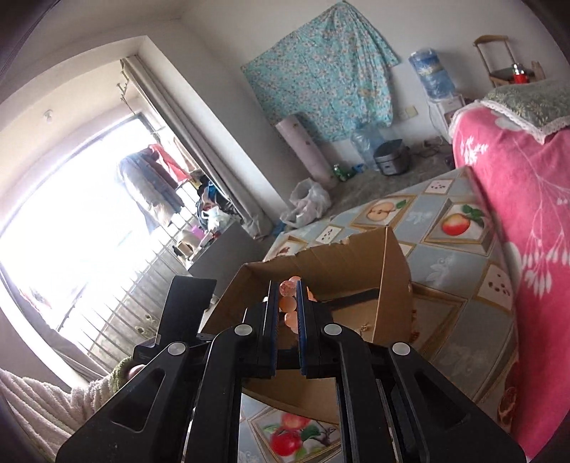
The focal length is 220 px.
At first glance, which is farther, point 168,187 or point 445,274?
point 168,187

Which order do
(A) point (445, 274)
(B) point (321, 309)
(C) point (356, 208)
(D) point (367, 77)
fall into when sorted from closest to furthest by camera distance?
(B) point (321, 309)
(A) point (445, 274)
(C) point (356, 208)
(D) point (367, 77)

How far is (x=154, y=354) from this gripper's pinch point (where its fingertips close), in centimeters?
14.6

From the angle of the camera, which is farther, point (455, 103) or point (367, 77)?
point (367, 77)

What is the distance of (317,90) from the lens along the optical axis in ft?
5.226

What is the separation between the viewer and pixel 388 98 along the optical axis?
1381 millimetres

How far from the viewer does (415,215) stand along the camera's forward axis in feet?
1.258

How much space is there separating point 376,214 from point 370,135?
55.94 inches

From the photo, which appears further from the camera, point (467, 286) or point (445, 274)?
point (445, 274)

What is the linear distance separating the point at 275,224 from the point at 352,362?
2045 mm

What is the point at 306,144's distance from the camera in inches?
71.70

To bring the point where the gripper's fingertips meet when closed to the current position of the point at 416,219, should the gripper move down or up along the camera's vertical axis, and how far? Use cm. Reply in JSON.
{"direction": "up", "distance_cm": 6.5}

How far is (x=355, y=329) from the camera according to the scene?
0.940ft

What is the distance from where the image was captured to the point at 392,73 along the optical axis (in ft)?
4.127

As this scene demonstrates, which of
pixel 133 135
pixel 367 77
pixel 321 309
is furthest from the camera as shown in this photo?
pixel 133 135

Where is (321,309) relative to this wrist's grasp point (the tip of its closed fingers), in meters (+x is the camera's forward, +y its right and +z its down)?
(-0.035, 0.012, -0.003)

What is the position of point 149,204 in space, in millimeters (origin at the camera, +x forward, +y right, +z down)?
(1750, -1354, -282)

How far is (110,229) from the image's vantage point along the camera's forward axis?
5.689ft

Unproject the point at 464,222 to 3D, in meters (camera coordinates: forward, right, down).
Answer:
(0.280, 0.288, -0.020)

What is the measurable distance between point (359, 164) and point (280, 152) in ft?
2.487

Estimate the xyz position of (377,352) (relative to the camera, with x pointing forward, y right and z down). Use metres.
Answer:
(0.069, 0.032, 0.044)

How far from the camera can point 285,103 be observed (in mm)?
1778

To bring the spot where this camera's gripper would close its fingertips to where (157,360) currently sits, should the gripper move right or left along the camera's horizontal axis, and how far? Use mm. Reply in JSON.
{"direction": "left", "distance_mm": 47}

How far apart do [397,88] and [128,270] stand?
3.109 meters

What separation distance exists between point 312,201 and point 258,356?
165.5cm

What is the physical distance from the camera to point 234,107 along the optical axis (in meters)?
1.659

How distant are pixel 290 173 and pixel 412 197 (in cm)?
167.4
